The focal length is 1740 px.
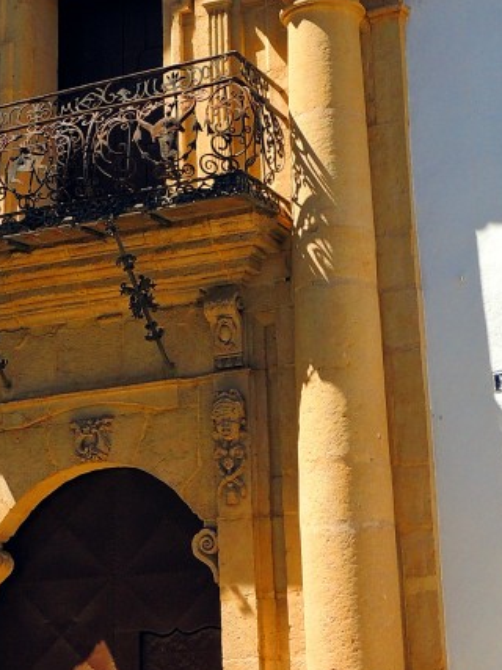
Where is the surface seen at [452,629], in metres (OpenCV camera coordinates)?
(1.02, 1.48, 9.02)

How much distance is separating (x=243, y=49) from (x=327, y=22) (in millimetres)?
694

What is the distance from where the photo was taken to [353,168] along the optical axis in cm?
946

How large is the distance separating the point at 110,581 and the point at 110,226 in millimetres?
2059

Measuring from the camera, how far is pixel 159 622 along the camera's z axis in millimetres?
9849

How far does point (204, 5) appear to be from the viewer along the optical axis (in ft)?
33.5

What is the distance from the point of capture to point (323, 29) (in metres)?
9.61

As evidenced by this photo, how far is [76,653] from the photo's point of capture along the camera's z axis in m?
10.1

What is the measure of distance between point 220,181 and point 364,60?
126cm

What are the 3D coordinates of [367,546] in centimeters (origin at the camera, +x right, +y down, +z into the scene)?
(59, 106, 893)

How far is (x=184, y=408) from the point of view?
9.78 metres

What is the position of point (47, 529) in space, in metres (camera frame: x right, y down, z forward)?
(-1.19, 1.14, 10.33)

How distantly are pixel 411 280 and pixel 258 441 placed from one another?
121 cm

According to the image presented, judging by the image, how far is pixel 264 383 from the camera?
9.66 metres

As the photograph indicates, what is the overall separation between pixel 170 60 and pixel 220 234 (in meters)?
1.38

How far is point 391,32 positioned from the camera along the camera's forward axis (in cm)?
981

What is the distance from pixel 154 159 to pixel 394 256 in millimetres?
1430

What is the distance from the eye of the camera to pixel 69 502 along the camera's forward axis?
33.8 ft
